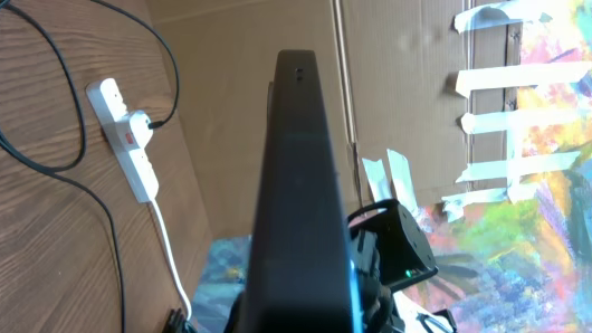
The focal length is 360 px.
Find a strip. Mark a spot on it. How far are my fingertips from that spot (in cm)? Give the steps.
Where the fingertips would meet: at (266, 330), depth ≈ 9.5 cm
Strip: at (526, 74), depth ≈ 89.6 cm
Forward = object depth − fingertip depth = 89.6 − 9.5 = 80.1 cm
Right of the fingertips ≈ 64.1 cm
Down from the fingertips ≈ -35.2 cm
Straight-line distance = √(forward² + right² + down²) = √(80.1² + 64.1² + (-35.2)²) = 108.5 cm
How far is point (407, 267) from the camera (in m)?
0.270
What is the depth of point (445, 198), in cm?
100.5
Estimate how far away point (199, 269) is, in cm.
89.2
